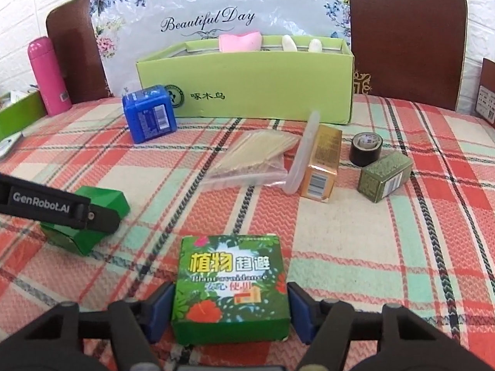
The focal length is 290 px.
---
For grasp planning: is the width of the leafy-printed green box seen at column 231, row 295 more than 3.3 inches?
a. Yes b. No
b
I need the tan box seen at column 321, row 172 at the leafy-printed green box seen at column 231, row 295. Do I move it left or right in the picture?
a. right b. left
b
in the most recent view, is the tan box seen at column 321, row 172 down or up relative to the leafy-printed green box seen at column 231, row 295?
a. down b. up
b
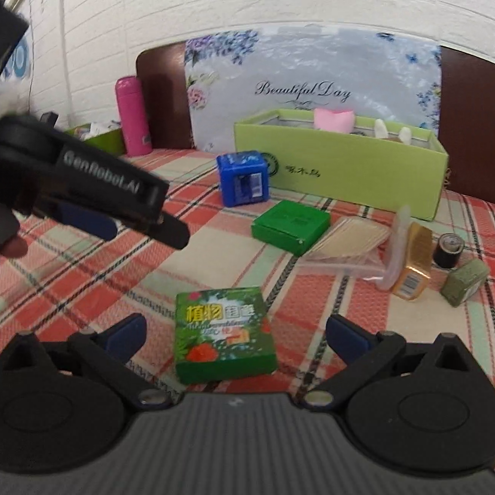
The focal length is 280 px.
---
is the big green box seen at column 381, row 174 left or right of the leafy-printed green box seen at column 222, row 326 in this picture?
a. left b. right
b
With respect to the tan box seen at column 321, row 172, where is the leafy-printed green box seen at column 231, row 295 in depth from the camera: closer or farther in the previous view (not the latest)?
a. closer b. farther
a
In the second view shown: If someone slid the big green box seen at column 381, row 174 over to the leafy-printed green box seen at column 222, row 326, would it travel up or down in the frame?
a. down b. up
a
